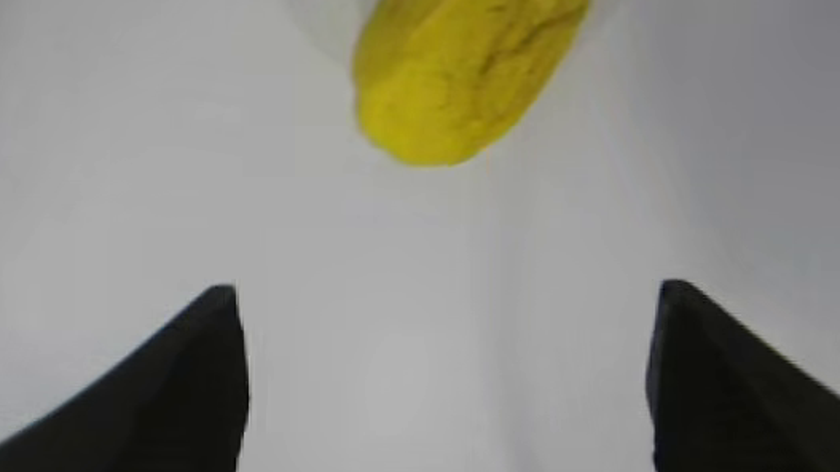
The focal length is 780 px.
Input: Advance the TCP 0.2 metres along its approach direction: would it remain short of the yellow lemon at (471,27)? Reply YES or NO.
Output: NO.
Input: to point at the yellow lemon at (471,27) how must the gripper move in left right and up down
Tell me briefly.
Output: About 0.01 metres right and 0.03 metres up.
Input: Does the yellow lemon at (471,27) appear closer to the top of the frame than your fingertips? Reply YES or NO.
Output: YES.
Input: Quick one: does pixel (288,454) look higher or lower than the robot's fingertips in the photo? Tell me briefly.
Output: In the photo, pixel (288,454) appears lower than the robot's fingertips.
